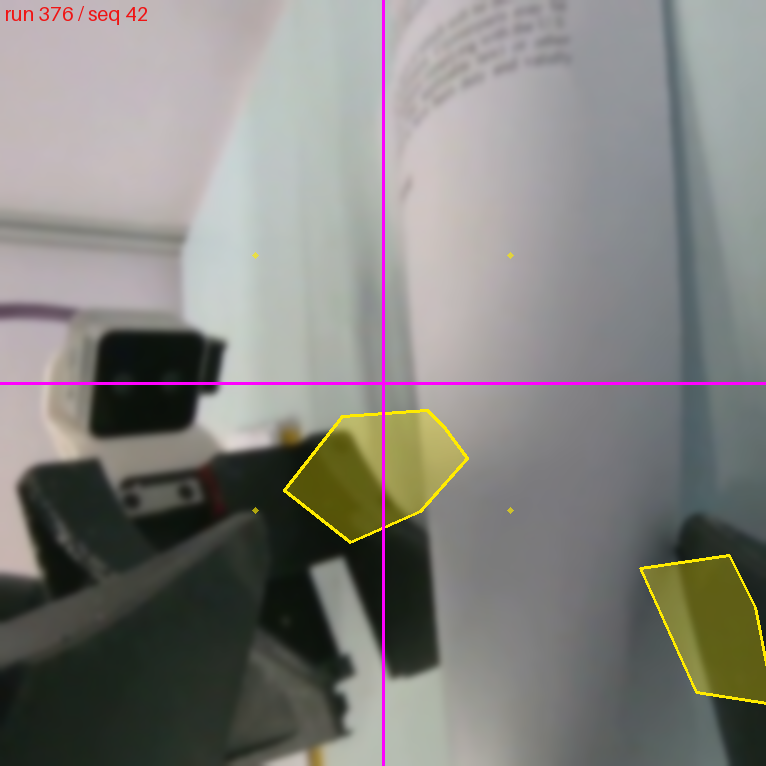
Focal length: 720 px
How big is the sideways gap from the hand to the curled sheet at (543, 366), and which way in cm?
Right: 1.4cm
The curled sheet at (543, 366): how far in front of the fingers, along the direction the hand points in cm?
Approx. 1.7cm
